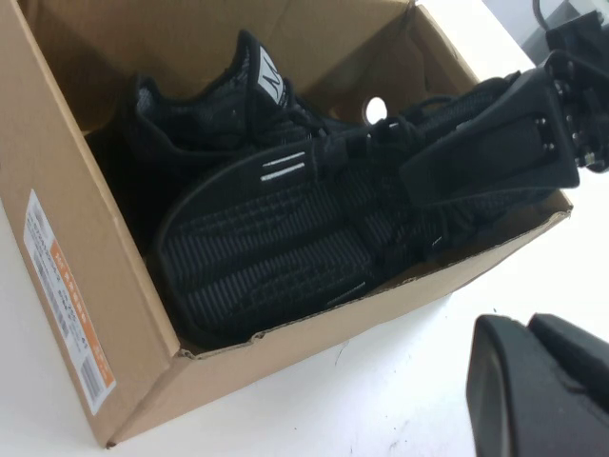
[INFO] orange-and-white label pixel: column 68, row 302
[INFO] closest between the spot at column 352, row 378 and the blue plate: can't see any blue plate
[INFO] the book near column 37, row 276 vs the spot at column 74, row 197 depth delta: not in view
